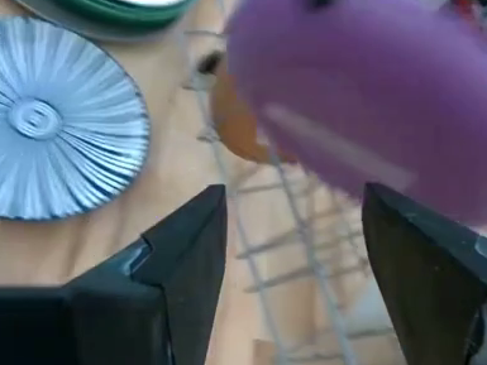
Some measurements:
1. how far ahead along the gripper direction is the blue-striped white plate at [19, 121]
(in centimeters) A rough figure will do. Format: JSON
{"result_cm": 27}
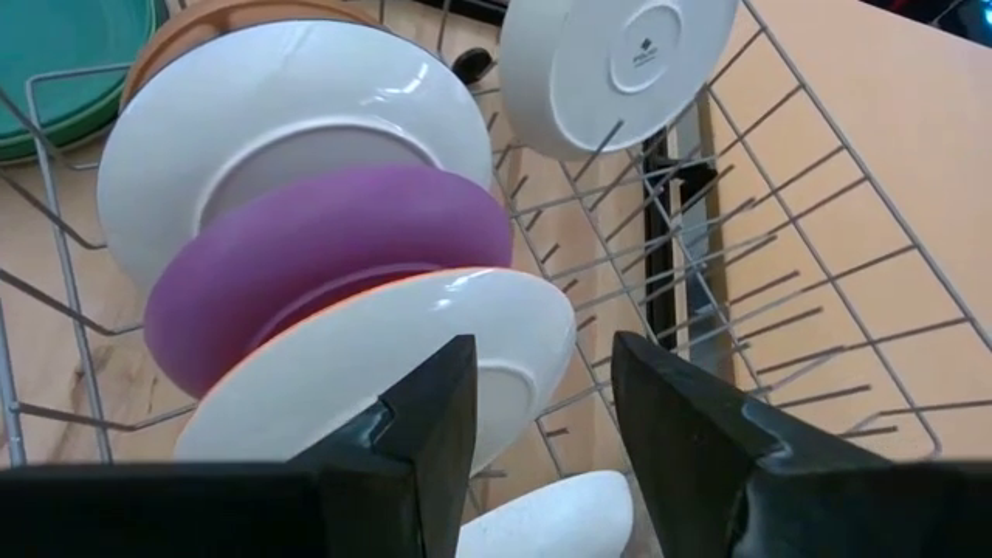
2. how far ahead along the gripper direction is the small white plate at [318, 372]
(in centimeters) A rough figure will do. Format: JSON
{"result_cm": 6}
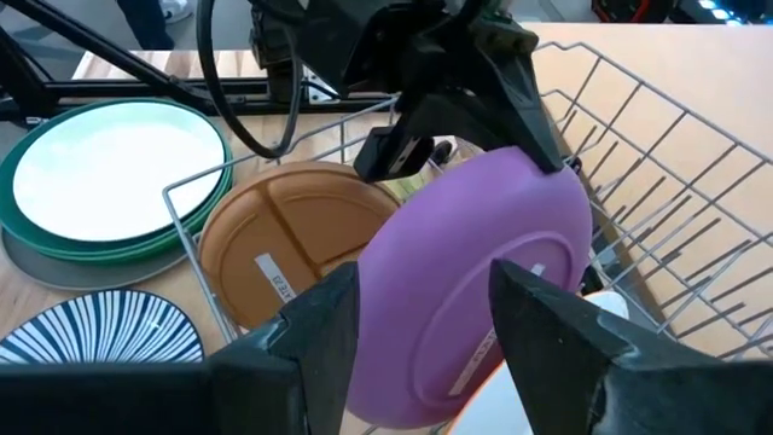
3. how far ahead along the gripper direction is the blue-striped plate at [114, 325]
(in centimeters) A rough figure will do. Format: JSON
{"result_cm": 25}
